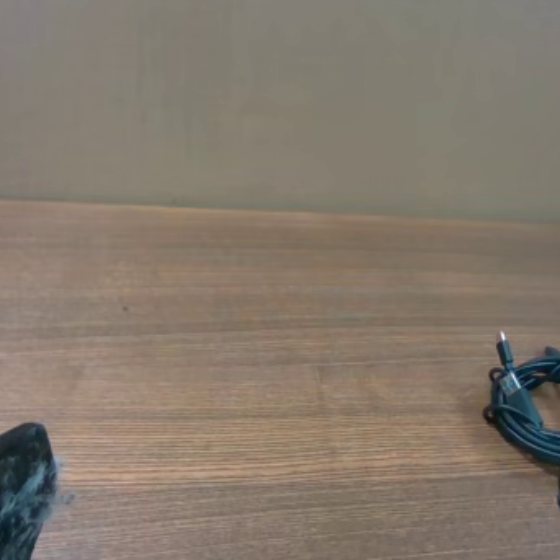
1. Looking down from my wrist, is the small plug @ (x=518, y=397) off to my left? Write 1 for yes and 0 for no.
0
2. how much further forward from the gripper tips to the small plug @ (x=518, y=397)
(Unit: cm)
Roughly 20.4cm ahead of the tips.
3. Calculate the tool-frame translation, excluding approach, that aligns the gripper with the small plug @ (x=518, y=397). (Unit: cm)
You'd move 13.4cm right and 15.8cm down.
